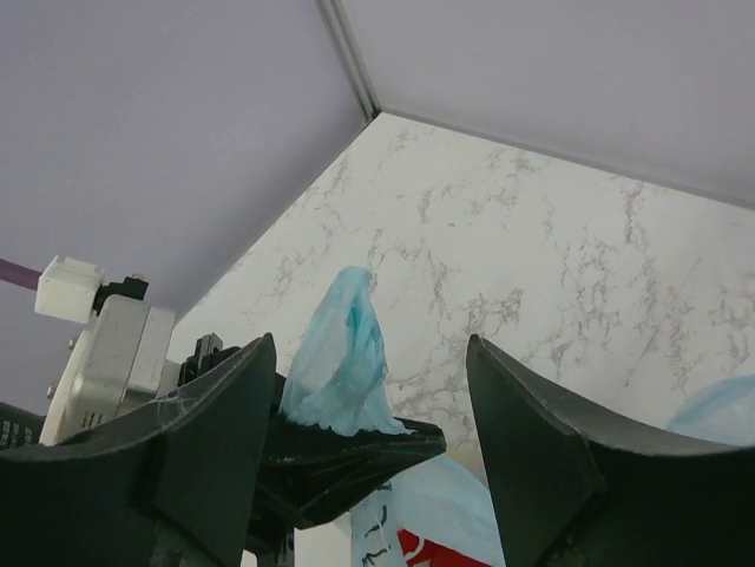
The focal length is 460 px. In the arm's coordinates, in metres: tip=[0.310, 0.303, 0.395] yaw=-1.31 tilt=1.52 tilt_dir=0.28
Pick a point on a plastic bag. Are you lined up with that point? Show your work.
Plastic bag: at (720, 414)
Spot straight below the gripper: (504, 534)
Gap right in the image ≈ 0.218 m
Gap up in the image ≈ 0.088 m
Image right, in the arm's axes = (cos(yaw), sin(yaw)) = (cos(-1.31), sin(-1.31)) = (0.258, -0.966)
Image up, in the arm's axes = (-sin(yaw), cos(yaw)) = (0.966, 0.258)
Move = gap right × image right + gap up × image up = 0.218 × (0.258, -0.966) + 0.088 × (0.966, 0.258) = (0.141, -0.188) m
New position = tip + move = (0.310, 0.303) + (0.141, -0.188) = (0.451, 0.115) m
Distance to move = √(0.141² + (-0.188)²) = 0.235 m
Lined up (within 0.02 m)? 0.235 ≥ 0.02, so no
